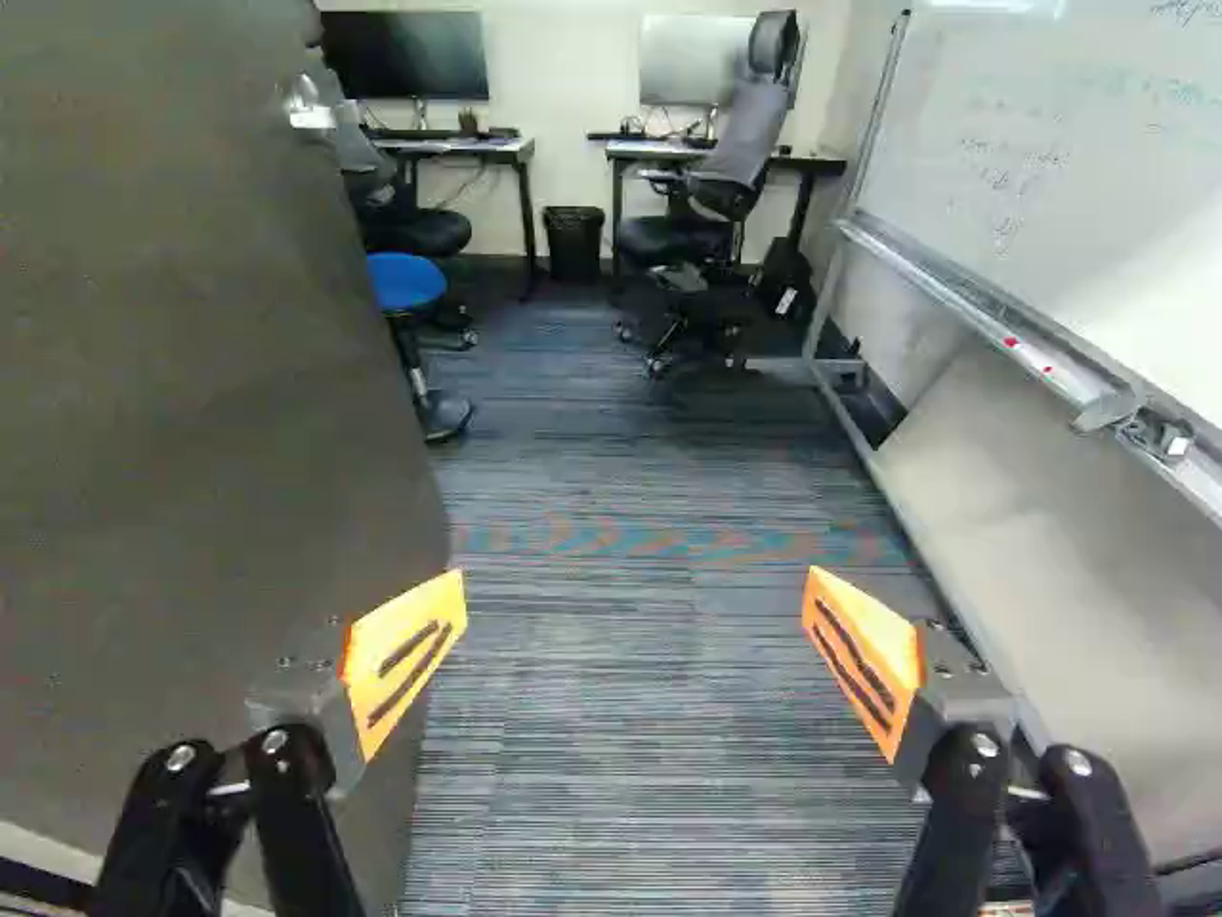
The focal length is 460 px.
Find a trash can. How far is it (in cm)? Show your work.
Location: (575, 228)
Edges: (548, 244), (600, 244)
Apparent span = 600 − 548 = 52 px
Actual span ≈ 32.4 cm
Distance = focal length × actual span / apparent span = 460 × 32.4 / 52 = 286.6 cm
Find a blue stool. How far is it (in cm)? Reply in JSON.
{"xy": [409, 285], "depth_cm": 132.8}
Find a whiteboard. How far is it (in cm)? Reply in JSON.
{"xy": [1051, 144], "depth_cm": 85.5}
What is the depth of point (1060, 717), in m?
0.911
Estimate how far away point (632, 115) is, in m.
2.577
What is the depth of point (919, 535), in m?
1.301
